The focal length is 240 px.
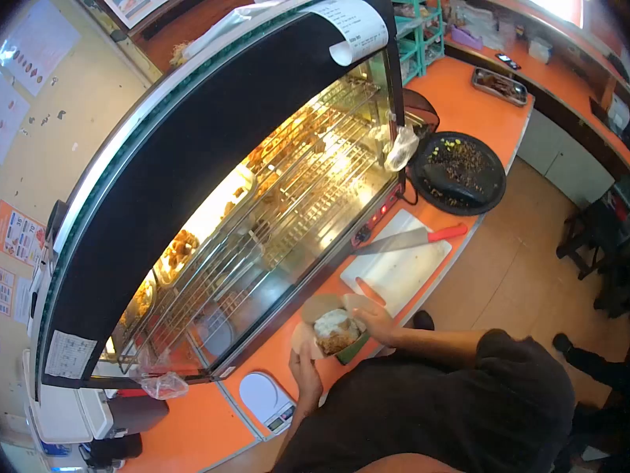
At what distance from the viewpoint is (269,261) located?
666 millimetres

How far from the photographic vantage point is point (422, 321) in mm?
1263

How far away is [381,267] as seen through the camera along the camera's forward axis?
69.4cm

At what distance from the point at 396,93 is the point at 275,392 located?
0.841 m

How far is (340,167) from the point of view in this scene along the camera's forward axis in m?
0.690

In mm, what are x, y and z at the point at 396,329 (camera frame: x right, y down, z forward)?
(158, 176, 421)

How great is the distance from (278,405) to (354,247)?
539 millimetres

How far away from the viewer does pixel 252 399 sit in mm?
616

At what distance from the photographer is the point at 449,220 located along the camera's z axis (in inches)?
25.99

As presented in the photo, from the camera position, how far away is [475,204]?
2.065 feet

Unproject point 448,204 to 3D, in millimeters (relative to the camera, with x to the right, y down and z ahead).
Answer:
(417, -101, 666)

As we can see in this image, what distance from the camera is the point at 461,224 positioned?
647 mm

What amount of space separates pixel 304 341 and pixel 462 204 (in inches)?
23.78

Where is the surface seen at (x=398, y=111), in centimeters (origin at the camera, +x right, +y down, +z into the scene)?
(17.8, -26.5, 43.9)

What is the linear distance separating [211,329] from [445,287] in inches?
48.63

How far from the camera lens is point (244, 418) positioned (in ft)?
2.047

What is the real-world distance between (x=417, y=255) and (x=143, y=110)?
0.713 meters
